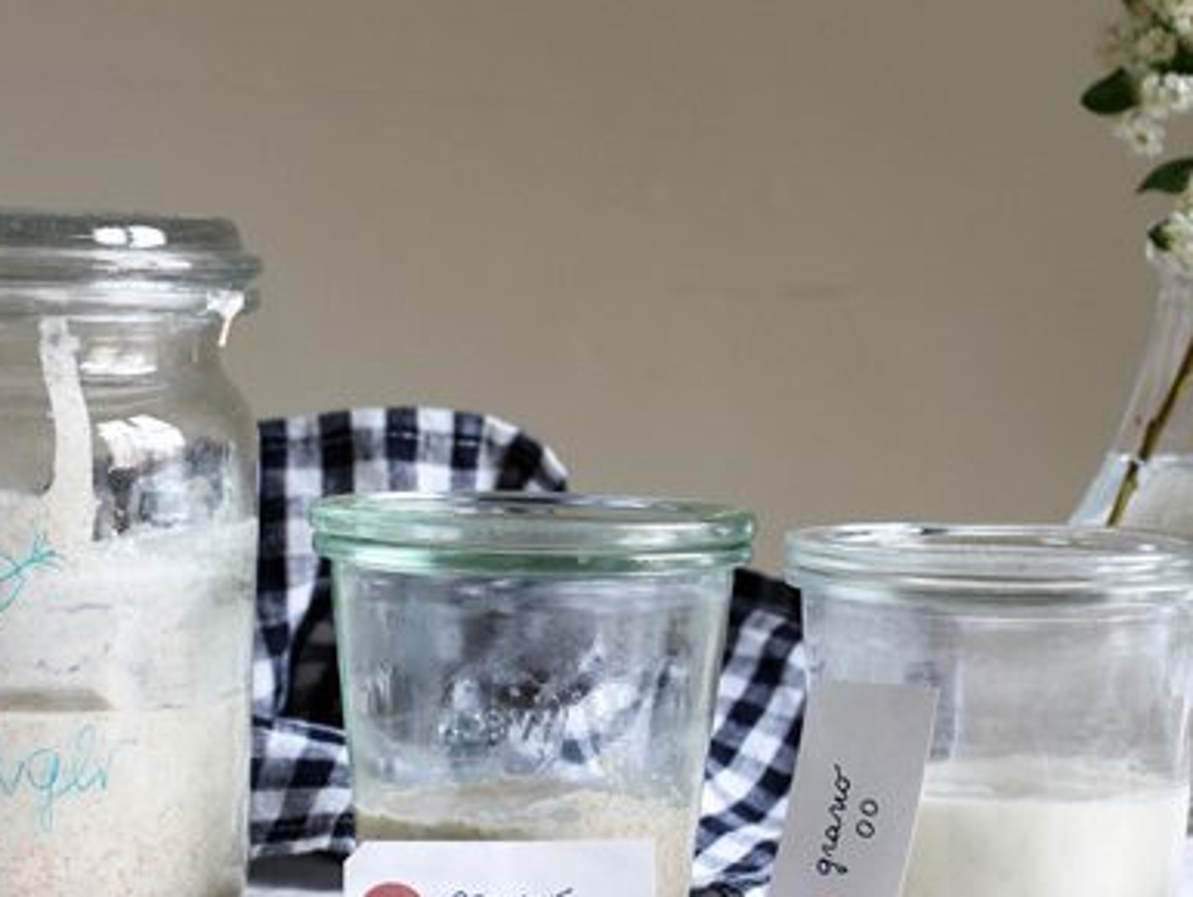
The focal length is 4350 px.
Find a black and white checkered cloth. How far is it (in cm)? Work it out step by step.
Position in the image: (310, 635)
Opposite edges: (261, 555), (792, 765)
Size in the image = √((792 - 261)² + (765 - 555)²) = 571 px
Actual size ≈ 14.4 cm
Distance from the camera = focal length · actual size / size in the image = 4350 · 14.4 / 571 = 109.7 cm
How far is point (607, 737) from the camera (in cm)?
84.6
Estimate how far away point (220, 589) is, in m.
0.853
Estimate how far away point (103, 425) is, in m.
0.841
